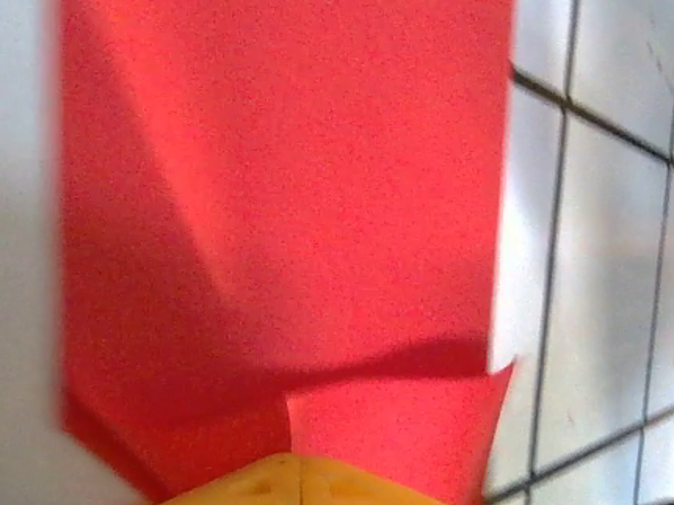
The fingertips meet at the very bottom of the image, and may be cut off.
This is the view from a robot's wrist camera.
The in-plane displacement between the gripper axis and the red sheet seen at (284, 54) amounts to 0.1cm to the left and 5.9cm up.
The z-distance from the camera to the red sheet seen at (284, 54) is 9.0cm.
